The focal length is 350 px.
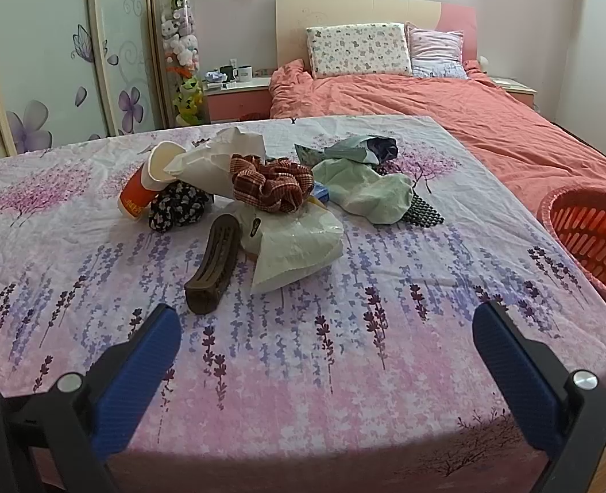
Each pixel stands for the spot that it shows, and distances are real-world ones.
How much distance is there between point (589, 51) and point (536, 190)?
2.462 m

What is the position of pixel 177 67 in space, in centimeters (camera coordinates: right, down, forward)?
(-85.5, -115.2, 201.4)

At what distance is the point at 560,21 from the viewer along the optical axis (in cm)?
198.5

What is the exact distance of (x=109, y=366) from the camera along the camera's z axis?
7.7 centimetres

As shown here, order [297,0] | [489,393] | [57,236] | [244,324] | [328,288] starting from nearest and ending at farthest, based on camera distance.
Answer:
[489,393] → [244,324] → [328,288] → [57,236] → [297,0]

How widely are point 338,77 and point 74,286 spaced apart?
1988mm

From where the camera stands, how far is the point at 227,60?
7.127ft

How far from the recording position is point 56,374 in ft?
0.704

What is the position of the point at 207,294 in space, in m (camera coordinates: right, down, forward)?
(-0.076, 0.039, 0.273)

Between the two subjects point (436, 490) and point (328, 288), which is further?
point (328, 288)

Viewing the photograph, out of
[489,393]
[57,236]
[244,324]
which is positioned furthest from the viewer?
[57,236]

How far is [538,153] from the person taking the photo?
3.610 ft

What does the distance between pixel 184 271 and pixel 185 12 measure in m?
2.204

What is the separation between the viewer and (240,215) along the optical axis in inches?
14.02

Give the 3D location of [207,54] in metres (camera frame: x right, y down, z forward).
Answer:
(-0.688, -1.306, 2.134)

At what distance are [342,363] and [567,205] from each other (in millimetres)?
442

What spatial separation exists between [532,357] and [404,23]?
2.527m

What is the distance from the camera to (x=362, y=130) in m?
0.573

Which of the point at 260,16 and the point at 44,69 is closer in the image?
the point at 44,69

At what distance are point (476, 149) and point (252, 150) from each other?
1060 mm

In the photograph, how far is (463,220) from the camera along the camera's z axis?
354 mm

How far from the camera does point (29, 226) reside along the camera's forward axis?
378 mm

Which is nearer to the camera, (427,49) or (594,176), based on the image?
(594,176)
